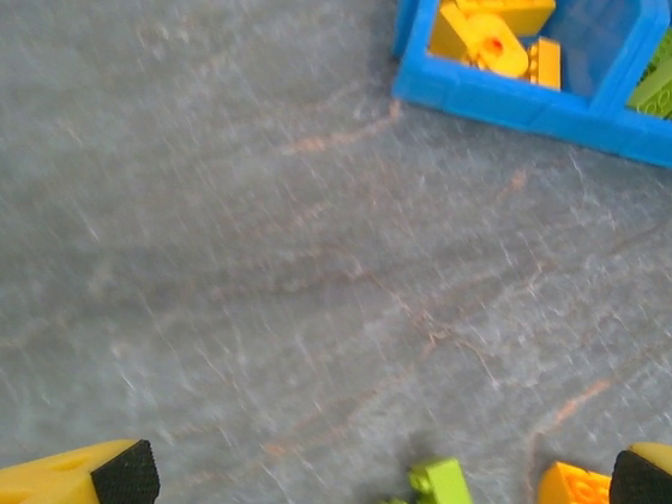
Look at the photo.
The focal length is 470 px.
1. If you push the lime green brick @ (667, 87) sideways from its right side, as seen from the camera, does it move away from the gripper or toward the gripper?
toward the gripper
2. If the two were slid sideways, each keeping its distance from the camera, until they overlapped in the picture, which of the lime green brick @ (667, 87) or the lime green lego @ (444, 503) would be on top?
the lime green lego
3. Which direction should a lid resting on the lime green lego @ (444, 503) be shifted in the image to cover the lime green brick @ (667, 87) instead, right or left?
right
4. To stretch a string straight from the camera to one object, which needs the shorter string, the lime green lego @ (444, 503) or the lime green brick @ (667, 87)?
the lime green lego
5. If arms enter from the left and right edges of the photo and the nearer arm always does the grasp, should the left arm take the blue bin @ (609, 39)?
no
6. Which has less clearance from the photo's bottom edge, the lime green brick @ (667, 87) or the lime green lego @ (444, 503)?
the lime green lego
